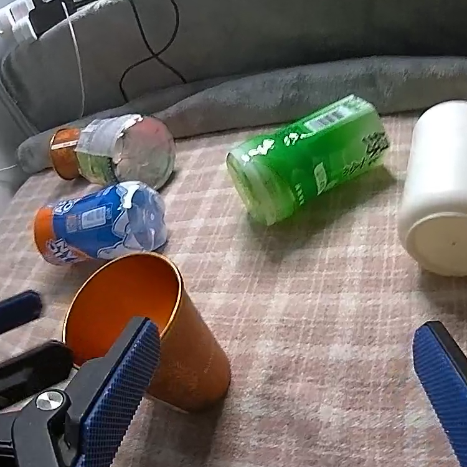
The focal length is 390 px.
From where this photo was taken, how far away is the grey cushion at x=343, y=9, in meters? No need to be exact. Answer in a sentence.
Looking through the camera, the grey cushion at x=343, y=9 is about 0.34 m away.

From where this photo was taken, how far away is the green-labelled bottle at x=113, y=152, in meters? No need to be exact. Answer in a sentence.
Looking through the camera, the green-labelled bottle at x=113, y=152 is about 0.33 m away.

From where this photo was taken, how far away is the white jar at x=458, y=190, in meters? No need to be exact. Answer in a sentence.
Looking through the camera, the white jar at x=458, y=190 is about 0.19 m away.

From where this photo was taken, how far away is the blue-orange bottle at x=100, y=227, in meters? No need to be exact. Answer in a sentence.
Looking through the camera, the blue-orange bottle at x=100, y=227 is about 0.28 m away.

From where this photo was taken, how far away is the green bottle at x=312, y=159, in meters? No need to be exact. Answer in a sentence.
Looking through the camera, the green bottle at x=312, y=159 is about 0.27 m away.

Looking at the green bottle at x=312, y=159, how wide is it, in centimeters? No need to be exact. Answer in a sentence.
The physical width of the green bottle at x=312, y=159 comes out to 6 cm.

